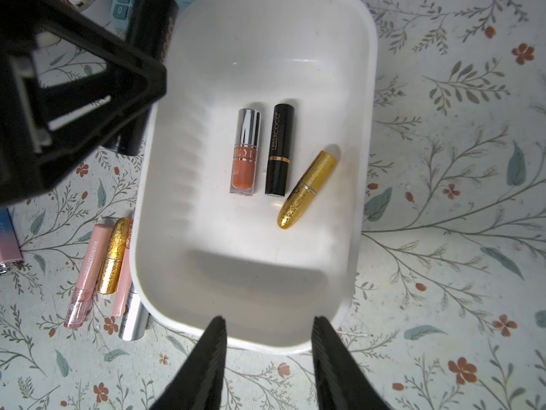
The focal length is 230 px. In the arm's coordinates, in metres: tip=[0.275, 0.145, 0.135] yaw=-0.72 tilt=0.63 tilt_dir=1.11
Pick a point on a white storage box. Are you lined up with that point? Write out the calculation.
White storage box: at (260, 52)
Spot straight below the gripper: (298, 277)
Error right in the image ≈ -0.032 m
Error up in the image ≈ 0.197 m
Image right, in the arm's axes = (cos(yaw), sin(yaw)) = (cos(-0.72), sin(-0.72)) = (0.752, -0.659)
Image up, in the arm's axes = (-sin(yaw), cos(yaw)) = (0.659, 0.752)
Move = error right · image right + error up · image up = -0.032 · (0.752, -0.659) + 0.197 · (0.659, 0.752) = (0.106, 0.169) m
New position = tip + move = (0.275, 0.145) + (0.106, 0.169) = (0.381, 0.314) m
Distance to move = √(0.106² + 0.169²) = 0.199 m
Lined up (within 0.02 m)? 0.199 ≥ 0.02, so no
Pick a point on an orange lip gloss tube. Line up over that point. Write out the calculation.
Orange lip gloss tube: at (242, 183)
Spot straight below the gripper: (298, 277)
Error right in the image ≈ -0.050 m
Error up in the image ≈ 0.081 m
Image right, in the arm's axes = (cos(yaw), sin(yaw)) = (cos(-0.72), sin(-0.72)) = (0.752, -0.659)
Image up, in the arm's axes = (-sin(yaw), cos(yaw)) = (0.659, 0.752)
Move = error right · image right + error up · image up = -0.050 · (0.752, -0.659) + 0.081 · (0.659, 0.752) = (0.016, 0.094) m
New position = tip + move = (0.275, 0.145) + (0.016, 0.094) = (0.291, 0.239) m
Distance to move = √(0.016² + 0.094²) = 0.095 m
Lined up before moving (within 0.02 m)? 0.095 ≥ 0.02, so no
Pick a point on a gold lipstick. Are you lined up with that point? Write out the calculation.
Gold lipstick: at (108, 278)
Spot straight below the gripper: (298, 277)
Error right in the image ≈ -0.195 m
Error up in the image ≈ -0.006 m
Image right, in the arm's axes = (cos(yaw), sin(yaw)) = (cos(-0.72), sin(-0.72)) = (0.752, -0.659)
Image up, in the arm's axes = (-sin(yaw), cos(yaw)) = (0.659, 0.752)
Move = error right · image right + error up · image up = -0.195 · (0.752, -0.659) + (-0.006) · (0.659, 0.752) = (-0.151, 0.124) m
New position = tip + move = (0.275, 0.145) + (-0.151, 0.124) = (0.124, 0.269) m
Distance to move = √((-0.151)² + 0.124²) = 0.195 m
Lined up (within 0.02 m)? 0.195 ≥ 0.02, so no
